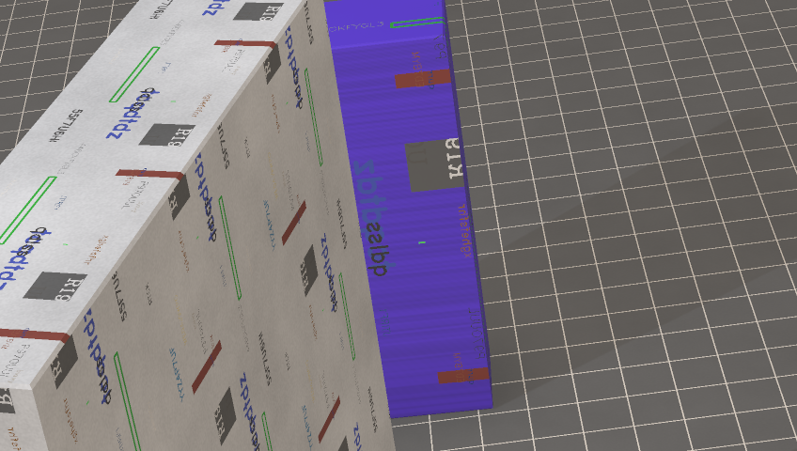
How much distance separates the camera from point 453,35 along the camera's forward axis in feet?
3.863

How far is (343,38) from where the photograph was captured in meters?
0.800

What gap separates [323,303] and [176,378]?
0.349 feet

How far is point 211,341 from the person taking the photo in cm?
54.9

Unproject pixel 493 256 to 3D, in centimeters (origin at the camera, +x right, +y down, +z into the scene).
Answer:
(4.4, 1.4, 98.1)

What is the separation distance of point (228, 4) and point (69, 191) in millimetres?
102

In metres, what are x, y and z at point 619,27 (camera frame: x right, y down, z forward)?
(0.120, -0.107, 1.160)

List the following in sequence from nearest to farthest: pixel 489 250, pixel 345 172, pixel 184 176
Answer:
1. pixel 184 176
2. pixel 345 172
3. pixel 489 250

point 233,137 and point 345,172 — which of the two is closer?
point 233,137

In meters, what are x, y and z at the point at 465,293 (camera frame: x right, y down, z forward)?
(0.027, 0.027, 0.852)

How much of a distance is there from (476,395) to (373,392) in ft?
0.675

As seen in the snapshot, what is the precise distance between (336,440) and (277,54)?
12.8 centimetres

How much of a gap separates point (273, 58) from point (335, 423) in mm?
123

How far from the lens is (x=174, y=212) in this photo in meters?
0.523

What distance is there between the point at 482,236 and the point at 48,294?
524 millimetres

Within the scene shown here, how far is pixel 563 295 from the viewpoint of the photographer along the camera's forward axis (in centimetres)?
94.7

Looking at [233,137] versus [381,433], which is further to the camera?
[381,433]

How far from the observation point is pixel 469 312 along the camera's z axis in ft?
2.811

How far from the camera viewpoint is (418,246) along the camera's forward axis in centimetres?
84.1

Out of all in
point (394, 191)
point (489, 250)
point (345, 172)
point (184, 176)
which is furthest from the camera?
point (489, 250)

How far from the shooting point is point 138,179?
0.526 metres

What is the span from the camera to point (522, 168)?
3.429ft

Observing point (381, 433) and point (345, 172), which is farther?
point (381, 433)
